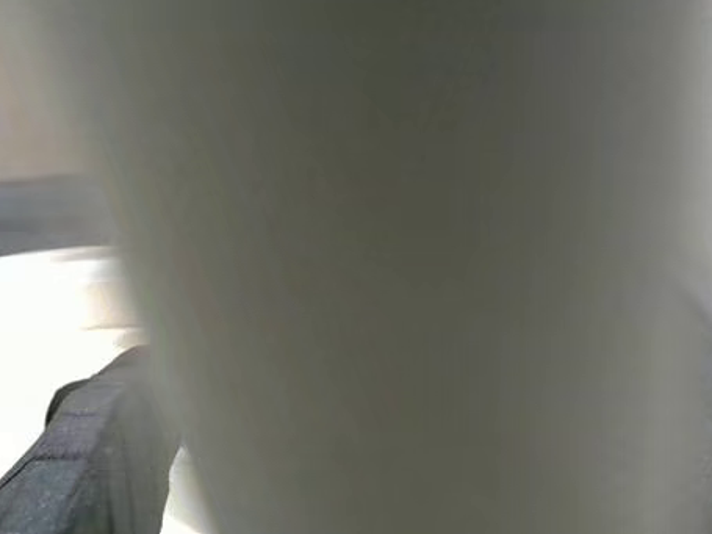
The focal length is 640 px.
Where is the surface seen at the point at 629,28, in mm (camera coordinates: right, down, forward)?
(30, -27, 75)

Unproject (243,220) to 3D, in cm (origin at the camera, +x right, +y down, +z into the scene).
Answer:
(-0.9, -0.4, 4.9)

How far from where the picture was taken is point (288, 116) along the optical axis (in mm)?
46

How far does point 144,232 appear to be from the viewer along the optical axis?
6.1 centimetres

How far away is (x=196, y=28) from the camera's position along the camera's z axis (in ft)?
0.16

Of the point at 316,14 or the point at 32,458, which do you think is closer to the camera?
the point at 316,14

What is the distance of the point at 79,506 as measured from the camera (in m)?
0.06

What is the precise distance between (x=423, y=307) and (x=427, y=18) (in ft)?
0.07

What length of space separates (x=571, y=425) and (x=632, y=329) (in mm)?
13

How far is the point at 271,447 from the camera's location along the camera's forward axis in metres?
0.05

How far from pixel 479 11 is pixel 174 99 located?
0.03m

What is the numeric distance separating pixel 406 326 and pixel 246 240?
14 mm

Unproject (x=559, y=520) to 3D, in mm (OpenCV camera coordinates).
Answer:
(15, 19, 47)

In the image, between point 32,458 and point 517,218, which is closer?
point 517,218

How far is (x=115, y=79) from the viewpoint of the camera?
2.56 inches

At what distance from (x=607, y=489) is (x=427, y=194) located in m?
0.03

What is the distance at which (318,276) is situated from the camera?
0.155 ft

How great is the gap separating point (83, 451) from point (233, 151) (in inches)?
1.50

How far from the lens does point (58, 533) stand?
0.06 meters

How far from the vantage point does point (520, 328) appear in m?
0.05
